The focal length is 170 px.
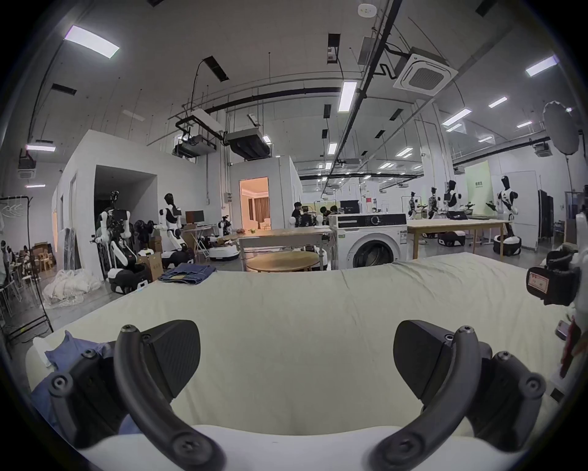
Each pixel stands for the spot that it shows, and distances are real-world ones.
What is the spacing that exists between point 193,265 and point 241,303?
573 mm

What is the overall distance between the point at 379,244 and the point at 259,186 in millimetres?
6190

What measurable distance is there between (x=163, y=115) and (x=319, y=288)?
7471 millimetres

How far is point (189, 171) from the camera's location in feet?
16.53

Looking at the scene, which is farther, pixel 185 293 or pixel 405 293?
pixel 185 293

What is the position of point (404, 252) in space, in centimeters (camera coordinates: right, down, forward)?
(89.1, 13.1, 123.0)

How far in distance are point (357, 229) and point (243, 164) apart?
20.052 ft

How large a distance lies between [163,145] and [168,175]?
1.70 metres

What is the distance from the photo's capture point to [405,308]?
1.394 feet

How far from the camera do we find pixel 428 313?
0.37m

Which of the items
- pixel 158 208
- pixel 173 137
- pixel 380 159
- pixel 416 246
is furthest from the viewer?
pixel 380 159

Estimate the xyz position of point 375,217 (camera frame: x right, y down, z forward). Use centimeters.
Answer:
(61.5, -14.1, 121.9)

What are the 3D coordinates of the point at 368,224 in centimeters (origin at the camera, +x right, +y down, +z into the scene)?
(55.3, -8.5, 122.8)

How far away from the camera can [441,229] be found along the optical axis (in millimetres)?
1131

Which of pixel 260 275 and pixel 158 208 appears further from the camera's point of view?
pixel 158 208

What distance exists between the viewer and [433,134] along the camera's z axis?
14.545 feet

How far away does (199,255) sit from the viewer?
410.0 centimetres

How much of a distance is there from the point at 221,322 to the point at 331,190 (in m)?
7.95

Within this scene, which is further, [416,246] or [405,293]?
[416,246]

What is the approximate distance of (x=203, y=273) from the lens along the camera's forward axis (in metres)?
0.83

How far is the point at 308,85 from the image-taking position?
3837 millimetres

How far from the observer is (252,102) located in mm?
5047

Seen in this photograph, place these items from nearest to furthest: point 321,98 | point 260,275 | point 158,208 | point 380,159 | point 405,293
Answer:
point 405,293
point 260,275
point 158,208
point 321,98
point 380,159
